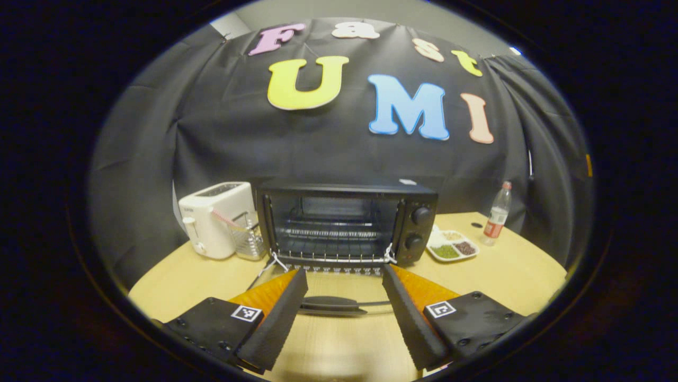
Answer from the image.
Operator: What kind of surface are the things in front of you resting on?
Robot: They are resting on a light wood-coloured tabletop.
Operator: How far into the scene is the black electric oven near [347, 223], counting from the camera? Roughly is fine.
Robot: around 512 mm
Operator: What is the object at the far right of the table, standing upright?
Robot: A plastic bottle
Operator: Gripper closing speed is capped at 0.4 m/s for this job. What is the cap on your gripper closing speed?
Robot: 0.4 m/s
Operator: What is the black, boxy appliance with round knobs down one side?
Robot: A toaster oven
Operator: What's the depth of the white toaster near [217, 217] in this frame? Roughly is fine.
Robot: around 308 mm
